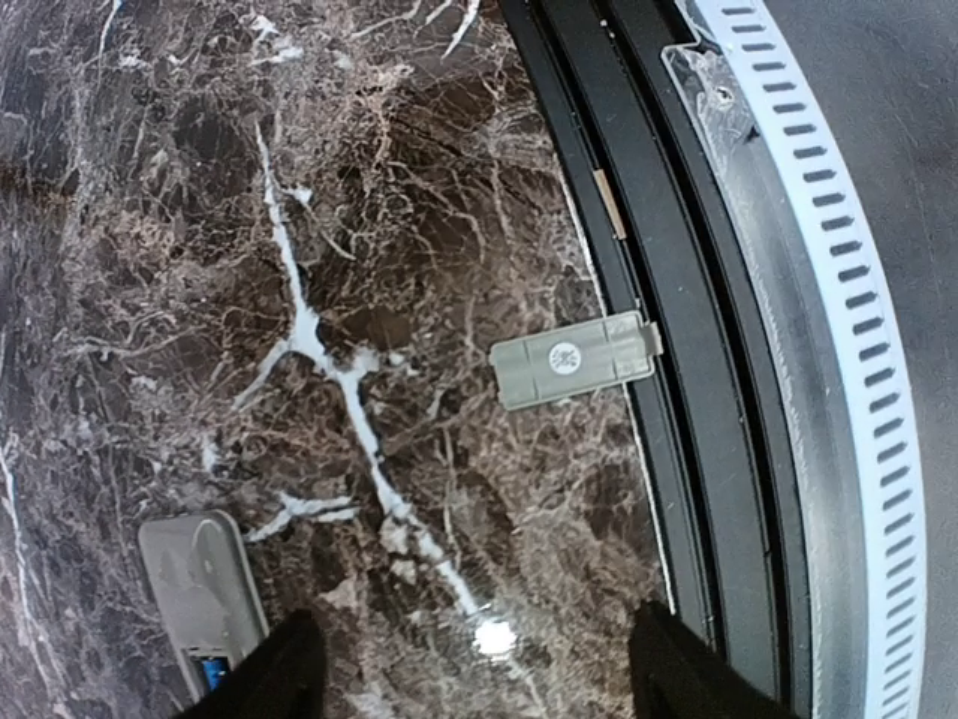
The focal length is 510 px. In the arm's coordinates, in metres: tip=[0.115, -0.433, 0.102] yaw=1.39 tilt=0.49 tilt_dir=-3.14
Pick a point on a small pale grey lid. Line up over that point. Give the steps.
Small pale grey lid: pixel (577, 360)
Spot straight below the gripper: (500, 525)
Error right in the image ≈ 0.028 m
Error up in the image ≈ 0.059 m
Image right, in the arm's axes = (cos(yaw), sin(yaw)) = (cos(1.39), sin(1.39)) = (0.180, 0.984)
Image up, in the arm's axes = (-sin(yaw), cos(yaw)) = (-0.984, 0.180)
Move = error right × image right + error up × image up = 0.028 × (0.180, 0.984) + 0.059 × (-0.984, 0.180) = (-0.053, 0.038) m
Goal = tip + move = (0.115, -0.433) + (-0.053, 0.038) = (0.062, -0.395) m
Length of the move = √((-0.053)² + 0.038²) = 0.065 m
Already lined up (within 0.02 m)? 0.065 ≥ 0.02, so no
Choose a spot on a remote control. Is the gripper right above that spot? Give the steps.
Remote control: pixel (199, 577)
Spot straight below the gripper: (500, 525)
Error right in the image ≈ -0.114 m
Error up in the image ≈ -0.023 m
Image right, in the arm's axes = (cos(yaw), sin(yaw)) = (cos(1.39), sin(1.39)) = (0.180, 0.984)
Image up, in the arm's axes = (-sin(yaw), cos(yaw)) = (-0.984, 0.180)
Move = error right × image right + error up × image up = -0.114 × (0.180, 0.984) + (-0.023) × (-0.984, 0.180) = (0.002, -0.116) m
Goal = tip + move = (0.115, -0.433) + (0.002, -0.116) = (0.117, -0.549) m
Length of the move = √(0.002² + (-0.116)²) = 0.116 m
Lined up (within 0.02 m)? 0.116 ≥ 0.02, so no
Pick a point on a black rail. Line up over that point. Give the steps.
Black rail: pixel (681, 376)
Spot straight below the gripper: (500, 525)
Error right in the image ≈ 0.068 m
Error up in the image ≈ 0.052 m
Image right, in the arm's axes = (cos(yaw), sin(yaw)) = (cos(1.39), sin(1.39)) = (0.180, 0.984)
Image up, in the arm's axes = (-sin(yaw), cos(yaw)) = (-0.984, 0.180)
Move = error right × image right + error up × image up = 0.068 × (0.180, 0.984) + 0.052 × (-0.984, 0.180) = (-0.039, 0.076) m
Goal = tip + move = (0.115, -0.433) + (-0.039, 0.076) = (0.076, -0.357) m
Length of the move = √((-0.039)² + 0.076²) = 0.085 m
Already lined up (within 0.02 m)? 0.085 ≥ 0.02, so no
